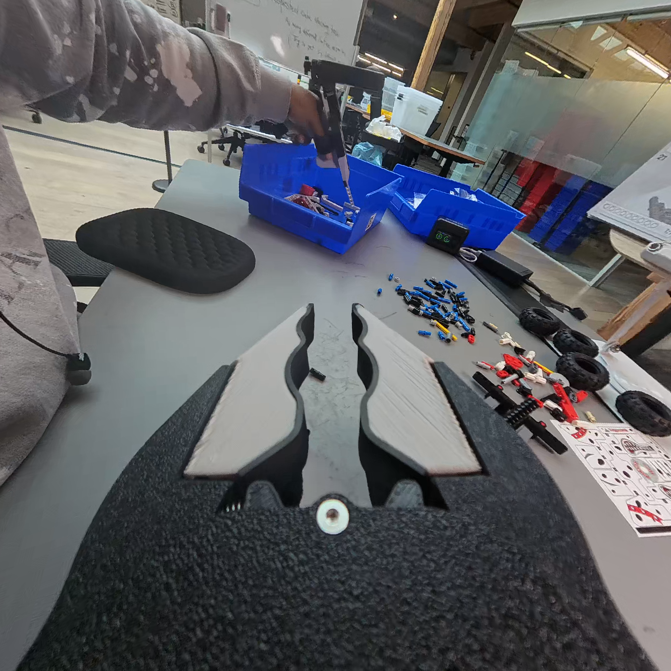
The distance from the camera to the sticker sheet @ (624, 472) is 11 inches.
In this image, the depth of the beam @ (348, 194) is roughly 25 inches.
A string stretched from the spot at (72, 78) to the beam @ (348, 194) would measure 18 inches.
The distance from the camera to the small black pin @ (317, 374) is 10 inches.
